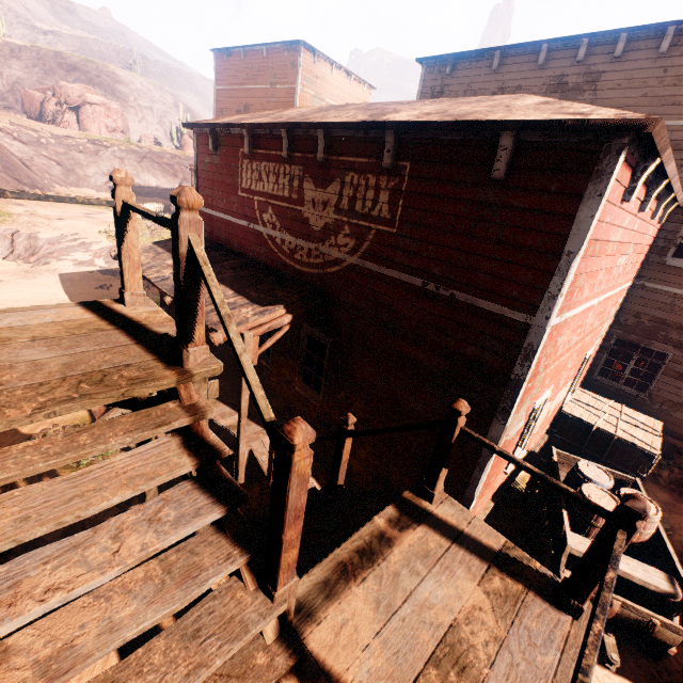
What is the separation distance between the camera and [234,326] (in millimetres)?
1984

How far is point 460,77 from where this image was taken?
12367 mm

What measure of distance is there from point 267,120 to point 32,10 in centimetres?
11371

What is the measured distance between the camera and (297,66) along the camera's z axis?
20.2m

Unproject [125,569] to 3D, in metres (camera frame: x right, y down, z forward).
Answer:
(-1.10, 1.16, 1.75)

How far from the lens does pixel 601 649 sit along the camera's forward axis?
198 inches

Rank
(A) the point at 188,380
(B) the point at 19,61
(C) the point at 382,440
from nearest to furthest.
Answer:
(A) the point at 188,380, (C) the point at 382,440, (B) the point at 19,61

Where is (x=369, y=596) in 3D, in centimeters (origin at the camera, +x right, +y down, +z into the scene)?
(22, 195, 261)

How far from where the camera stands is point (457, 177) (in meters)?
4.63

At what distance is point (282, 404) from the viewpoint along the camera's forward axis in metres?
8.65

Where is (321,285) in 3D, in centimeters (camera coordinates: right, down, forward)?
(-40, -114, 698)

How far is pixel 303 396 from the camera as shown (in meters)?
8.16

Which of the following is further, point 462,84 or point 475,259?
point 462,84

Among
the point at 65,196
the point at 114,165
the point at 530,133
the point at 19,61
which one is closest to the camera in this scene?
the point at 65,196

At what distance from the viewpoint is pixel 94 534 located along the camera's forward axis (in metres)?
1.85

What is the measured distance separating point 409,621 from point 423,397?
350 cm

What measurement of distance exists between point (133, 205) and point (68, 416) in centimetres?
834

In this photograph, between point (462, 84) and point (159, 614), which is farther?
point (462, 84)

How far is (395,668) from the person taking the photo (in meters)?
2.23

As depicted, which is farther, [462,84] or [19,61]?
[19,61]

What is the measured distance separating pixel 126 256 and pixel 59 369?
4.34ft

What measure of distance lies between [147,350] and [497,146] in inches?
177

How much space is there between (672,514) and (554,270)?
9081mm
